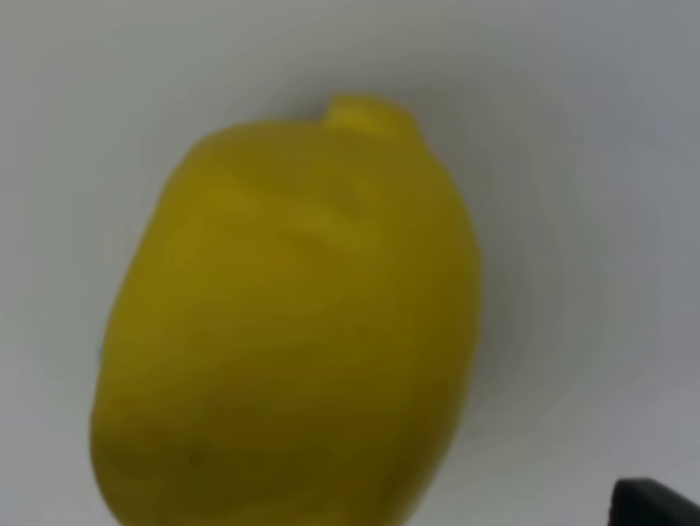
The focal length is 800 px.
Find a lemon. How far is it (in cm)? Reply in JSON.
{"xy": [282, 360], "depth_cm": 11.5}
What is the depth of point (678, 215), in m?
0.156
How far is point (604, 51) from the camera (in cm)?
15.4
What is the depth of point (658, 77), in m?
0.153
